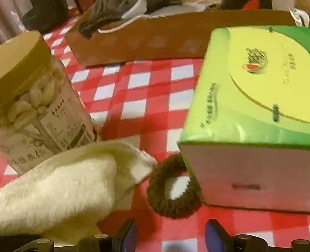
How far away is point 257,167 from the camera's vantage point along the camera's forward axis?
137 millimetres

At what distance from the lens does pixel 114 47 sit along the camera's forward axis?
1.170ft

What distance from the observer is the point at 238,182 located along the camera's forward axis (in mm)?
154

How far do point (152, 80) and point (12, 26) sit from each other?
6.106 feet

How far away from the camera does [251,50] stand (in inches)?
6.73

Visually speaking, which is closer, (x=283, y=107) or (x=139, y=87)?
(x=283, y=107)

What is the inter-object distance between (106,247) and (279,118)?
0.333ft

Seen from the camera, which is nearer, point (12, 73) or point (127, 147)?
point (12, 73)

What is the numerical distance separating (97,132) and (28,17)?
498 mm

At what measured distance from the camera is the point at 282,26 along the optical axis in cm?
18.6

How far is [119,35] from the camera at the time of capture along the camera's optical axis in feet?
1.10

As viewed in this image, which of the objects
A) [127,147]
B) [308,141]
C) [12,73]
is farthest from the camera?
[127,147]

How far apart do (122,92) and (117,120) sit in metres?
0.05

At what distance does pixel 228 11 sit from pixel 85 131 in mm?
195

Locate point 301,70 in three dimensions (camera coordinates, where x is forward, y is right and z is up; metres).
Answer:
(0.143, 0.089, 0.037)

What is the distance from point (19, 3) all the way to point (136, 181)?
0.59 meters

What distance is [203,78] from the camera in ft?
0.55

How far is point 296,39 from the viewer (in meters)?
0.17

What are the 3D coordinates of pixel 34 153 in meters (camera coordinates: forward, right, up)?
(0.208, -0.103, -0.020)

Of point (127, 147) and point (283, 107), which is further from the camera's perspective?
point (127, 147)

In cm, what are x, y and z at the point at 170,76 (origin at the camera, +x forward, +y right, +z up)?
(32.0, 1.8, 6.1)

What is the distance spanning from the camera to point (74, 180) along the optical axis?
179mm

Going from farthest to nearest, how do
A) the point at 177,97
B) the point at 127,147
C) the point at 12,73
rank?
the point at 177,97 > the point at 127,147 > the point at 12,73
